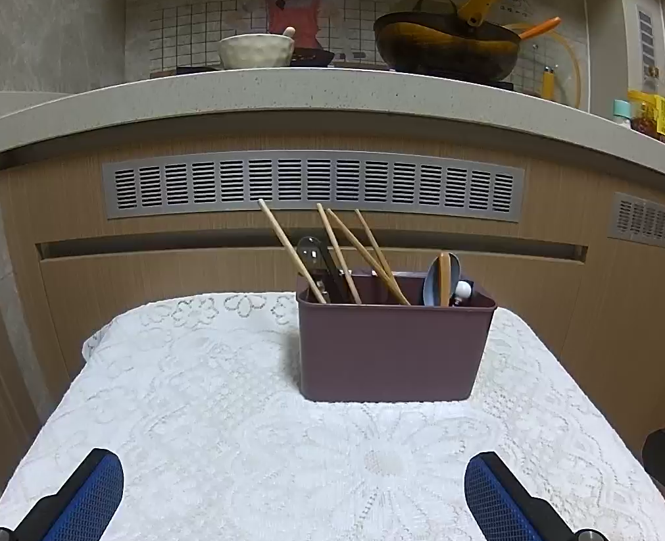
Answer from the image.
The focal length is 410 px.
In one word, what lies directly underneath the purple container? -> Tablecloth
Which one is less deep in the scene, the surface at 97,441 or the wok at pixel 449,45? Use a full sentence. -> Between the surface at 97,441 and the wok at pixel 449,45, the one more in the foreground is the surface at 97,441.
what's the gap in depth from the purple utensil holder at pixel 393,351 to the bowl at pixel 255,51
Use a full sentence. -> Measured from the camera, the bowl at pixel 255,51 sits behind the purple utensil holder at pixel 393,351 by 6.2 inches.
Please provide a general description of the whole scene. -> The scene shows a kitchen with wooden cabinetry fitted with silver ventilation grilles beneath a pale counter. A purple container stands in the foreground, while a bowl and a wok are visible in the background. Two blue and black gripper fingers are visible near the bottom of the view.
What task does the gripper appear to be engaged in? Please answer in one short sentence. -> The gripper appears to be preparing to handle the utensils in the container.
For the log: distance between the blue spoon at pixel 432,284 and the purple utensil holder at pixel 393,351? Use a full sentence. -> distance from the blue spoon at pixel 432,284 to the purple utensil holder at pixel 393,351 is roughly 3.6 inches
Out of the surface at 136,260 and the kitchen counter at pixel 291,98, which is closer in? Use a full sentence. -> Weighing the surface at 136,260 against the kitchen counter at pixel 291,98 for camera distance, the nearer is the kitchen counter at pixel 291,98.
